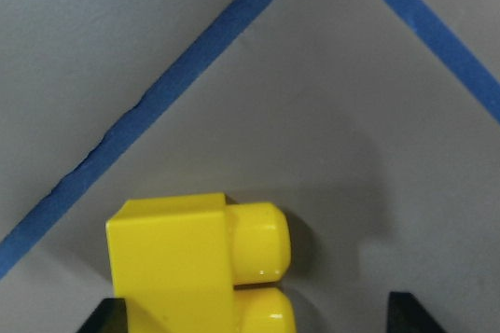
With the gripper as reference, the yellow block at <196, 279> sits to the left.
